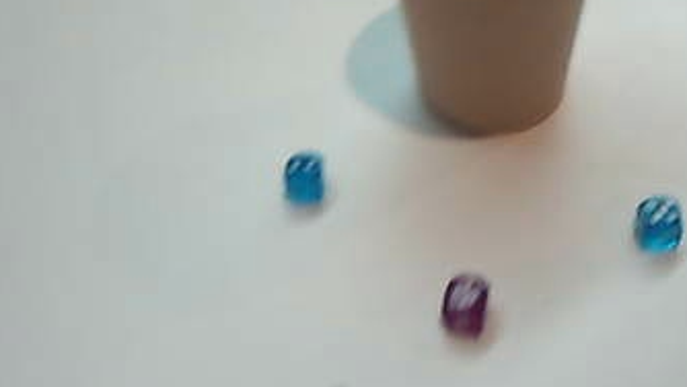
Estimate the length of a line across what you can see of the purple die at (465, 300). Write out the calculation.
True span ≈ 1.7 cm
Opposite edges: (460, 335), (469, 274)
Span in pixels = sqrt((469 - 460)^2 + (335 - 274)^2) = 62 px
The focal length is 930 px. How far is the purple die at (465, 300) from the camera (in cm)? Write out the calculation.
Depth = focal length * true span / span in pixels = 930 * 1.7 / 62 = 25.5 cm
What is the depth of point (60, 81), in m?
0.35
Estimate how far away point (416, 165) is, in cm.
31.0
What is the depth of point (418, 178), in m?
0.31
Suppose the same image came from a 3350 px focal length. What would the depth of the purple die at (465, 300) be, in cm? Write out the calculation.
Depth = focal length * true span / span in pixels = 3350 * 1.7 / 62 = 91.9 cm
